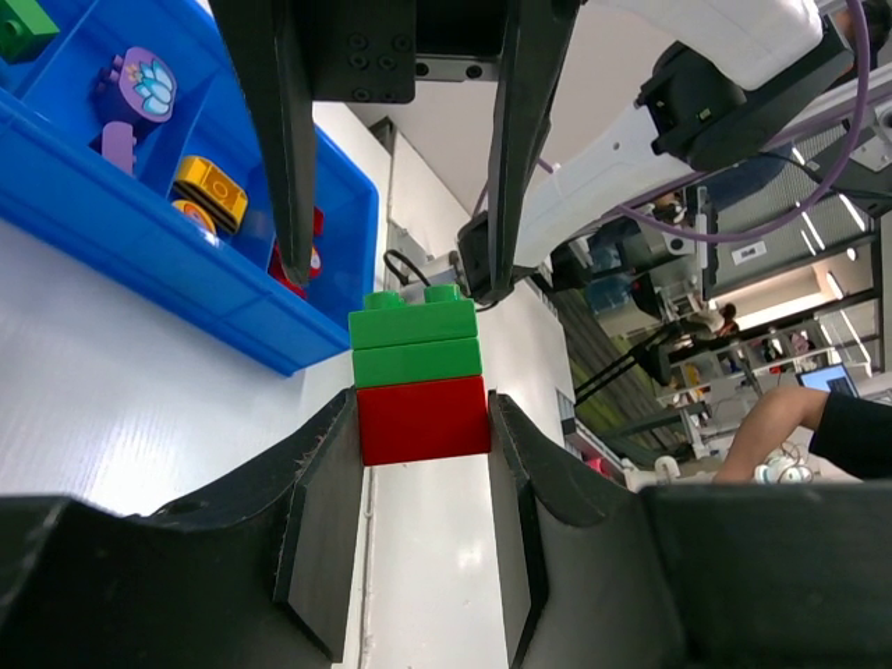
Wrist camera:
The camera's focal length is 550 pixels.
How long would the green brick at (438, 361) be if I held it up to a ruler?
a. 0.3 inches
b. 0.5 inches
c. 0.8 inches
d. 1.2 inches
d
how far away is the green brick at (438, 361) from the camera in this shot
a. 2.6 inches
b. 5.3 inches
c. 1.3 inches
b
